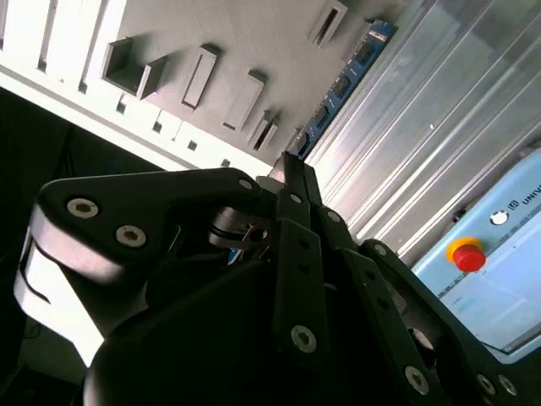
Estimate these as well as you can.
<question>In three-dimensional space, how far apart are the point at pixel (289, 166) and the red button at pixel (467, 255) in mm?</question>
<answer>Estimated: 275 mm.</answer>
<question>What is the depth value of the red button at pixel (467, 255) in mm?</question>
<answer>The camera is 340 mm from the red button at pixel (467, 255).</answer>
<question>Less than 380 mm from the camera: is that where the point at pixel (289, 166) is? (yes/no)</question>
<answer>yes</answer>
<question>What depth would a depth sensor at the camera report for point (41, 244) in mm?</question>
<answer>The depth is 71 mm.</answer>
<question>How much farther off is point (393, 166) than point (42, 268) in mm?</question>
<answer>Just about 280 mm.</answer>
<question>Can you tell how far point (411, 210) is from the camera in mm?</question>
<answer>I'd say 382 mm.</answer>
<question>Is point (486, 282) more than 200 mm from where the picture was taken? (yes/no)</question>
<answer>yes</answer>
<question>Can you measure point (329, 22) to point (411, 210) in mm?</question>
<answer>223 mm</answer>
